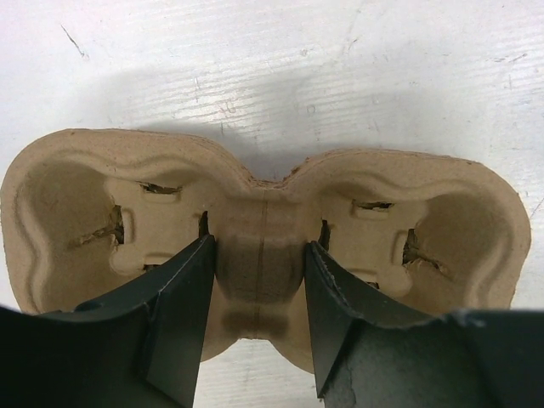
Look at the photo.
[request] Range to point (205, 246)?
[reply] 13.3 cm
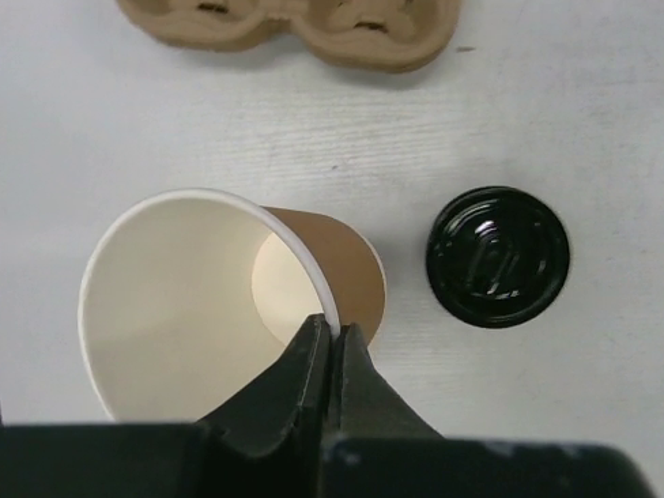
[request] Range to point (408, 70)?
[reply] 33.9 cm
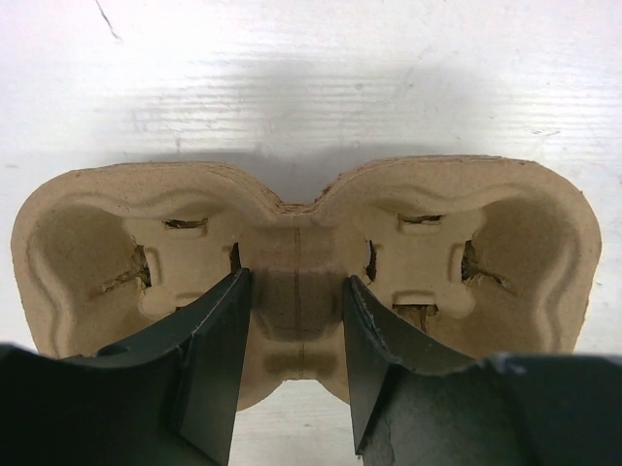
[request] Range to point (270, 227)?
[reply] 13.5 cm
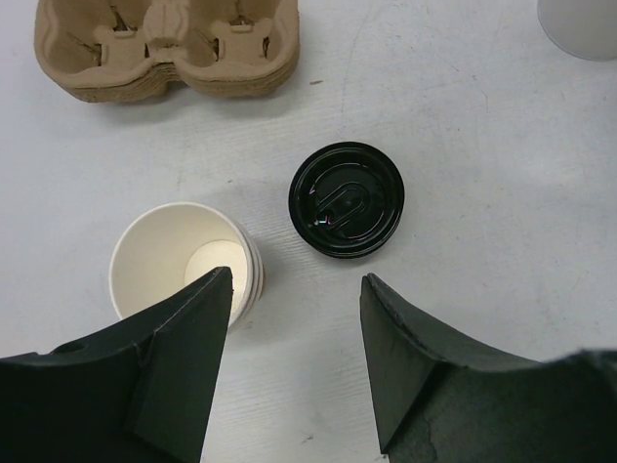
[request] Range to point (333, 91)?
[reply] 36.0 cm
